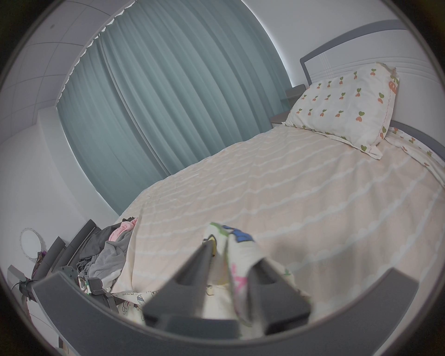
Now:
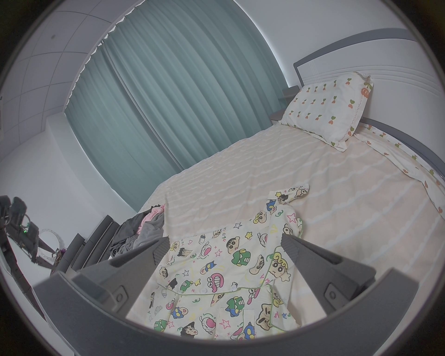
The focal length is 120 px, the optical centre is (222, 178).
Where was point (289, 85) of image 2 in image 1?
[293, 85]
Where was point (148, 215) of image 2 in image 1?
[116, 231]
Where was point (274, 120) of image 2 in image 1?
[275, 123]
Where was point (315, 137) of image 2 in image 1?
[335, 139]
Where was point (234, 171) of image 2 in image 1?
[225, 182]
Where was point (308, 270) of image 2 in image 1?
on the gripper
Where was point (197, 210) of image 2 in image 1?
[168, 236]
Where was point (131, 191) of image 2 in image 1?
[116, 195]
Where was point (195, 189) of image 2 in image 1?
[173, 202]
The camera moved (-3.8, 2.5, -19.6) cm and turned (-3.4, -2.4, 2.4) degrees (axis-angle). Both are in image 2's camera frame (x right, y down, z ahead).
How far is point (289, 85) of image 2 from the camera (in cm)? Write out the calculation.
In image 1: (293, 85)
Lens distortion: too large to triangulate
Estimated depth ≈ 100.3 cm
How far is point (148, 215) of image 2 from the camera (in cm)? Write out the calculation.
In image 1: (116, 231)
Lens distortion: too large to triangulate
Estimated depth ≈ 71.6 cm
